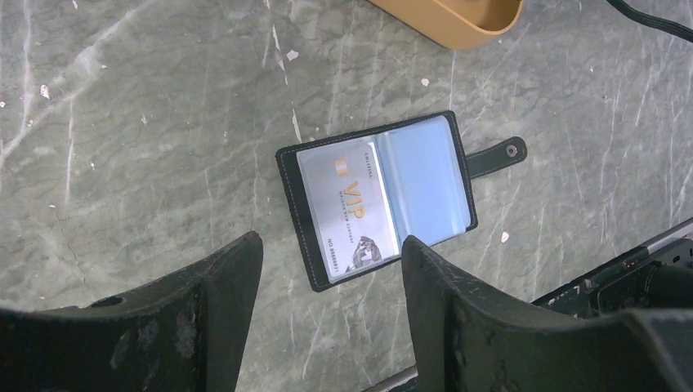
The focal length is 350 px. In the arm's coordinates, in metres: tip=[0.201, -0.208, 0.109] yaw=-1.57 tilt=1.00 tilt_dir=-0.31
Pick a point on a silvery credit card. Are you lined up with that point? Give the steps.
Silvery credit card: at (340, 167)
Where the gripper would land if lowered vertically: (273, 228)
Offset right in the picture ≈ 0.045 m
Offset up in the picture ≈ 0.044 m
Picture right, in the arm's axes = (cos(yaw), sin(yaw)) = (cos(-1.57), sin(-1.57)) = (0.001, -1.000)
Picture up, in the arm's axes = (-sin(yaw), cos(yaw)) = (1.000, 0.001)
Move = offset right × picture right + offset up × picture up = 0.045 × (0.001, -1.000) + 0.044 × (1.000, 0.001) = (0.044, -0.045) m
Goal = tip + move = (0.201, -0.208) + (0.044, -0.045) = (0.245, -0.253) m
Length of the move = √(0.044² + (-0.045)²) = 0.063 m
Lined up (within 0.02 m)? 0.063 ≥ 0.02, so no
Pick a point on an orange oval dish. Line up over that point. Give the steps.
Orange oval dish: at (460, 24)
Where the gripper would land if lowered vertically: (273, 228)
Offset right in the picture ≈ 0.124 m
Offset up in the picture ≈ 0.151 m
Picture right, in the arm's axes = (cos(yaw), sin(yaw)) = (cos(-1.57), sin(-1.57)) = (0.001, -1.000)
Picture up, in the arm's axes = (-sin(yaw), cos(yaw)) = (1.000, 0.001)
Move = offset right × picture right + offset up × picture up = 0.124 × (0.001, -1.000) + 0.151 × (1.000, 0.001) = (0.151, -0.124) m
Goal = tip + move = (0.201, -0.208) + (0.151, -0.124) = (0.352, -0.332) m
Length of the move = √(0.151² + (-0.124)²) = 0.195 m
Lined up to begin with (within 0.02 m)? 0.195 ≥ 0.02, so no
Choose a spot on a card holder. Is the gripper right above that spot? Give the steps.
Card holder: at (376, 180)
Where the gripper would land if lowered vertically: (273, 228)
Offset right in the picture ≈ 0.074 m
Offset up in the picture ≈ 0.036 m
Picture right, in the arm's axes = (cos(yaw), sin(yaw)) = (cos(-1.57), sin(-1.57)) = (0.001, -1.000)
Picture up, in the arm's axes = (-sin(yaw), cos(yaw)) = (1.000, 0.001)
Move = offset right × picture right + offset up × picture up = 0.074 × (0.001, -1.000) + 0.036 × (1.000, 0.001) = (0.036, -0.074) m
Goal = tip + move = (0.201, -0.208) + (0.036, -0.074) = (0.237, -0.282) m
Length of the move = √(0.036² + (-0.074)²) = 0.082 m
Lined up (within 0.02 m)? 0.082 ≥ 0.02, so no
